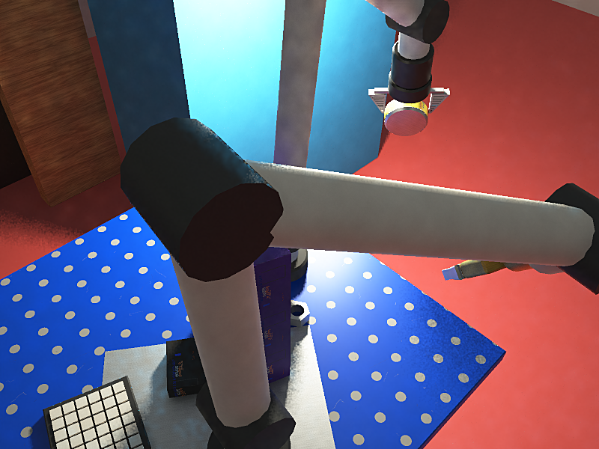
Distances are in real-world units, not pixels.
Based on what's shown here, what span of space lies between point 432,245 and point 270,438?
1.125ft

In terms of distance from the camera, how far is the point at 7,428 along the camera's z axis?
33.13 inches

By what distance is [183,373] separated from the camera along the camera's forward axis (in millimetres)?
880

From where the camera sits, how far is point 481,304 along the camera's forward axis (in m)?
1.840

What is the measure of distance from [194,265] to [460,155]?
7.090 ft

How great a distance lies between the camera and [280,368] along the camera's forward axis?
0.883 m

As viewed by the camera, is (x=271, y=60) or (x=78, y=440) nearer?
(x=78, y=440)

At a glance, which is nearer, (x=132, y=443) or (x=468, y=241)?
(x=468, y=241)

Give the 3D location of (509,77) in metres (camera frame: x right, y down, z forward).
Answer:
(1.075, -0.753, 2.865)

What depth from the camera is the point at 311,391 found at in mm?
892

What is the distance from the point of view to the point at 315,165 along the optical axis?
2.065 meters

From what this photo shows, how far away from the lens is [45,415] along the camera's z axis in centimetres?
84.2

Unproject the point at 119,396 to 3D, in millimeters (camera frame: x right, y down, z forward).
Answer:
(-277, 266, 862)

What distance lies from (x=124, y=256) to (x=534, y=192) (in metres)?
1.730

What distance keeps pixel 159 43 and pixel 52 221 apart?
3.208ft

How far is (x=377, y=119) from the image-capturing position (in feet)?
7.250

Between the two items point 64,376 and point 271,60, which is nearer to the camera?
point 64,376

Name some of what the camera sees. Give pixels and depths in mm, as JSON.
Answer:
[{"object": "nut", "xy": [299, 308], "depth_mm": 994}]
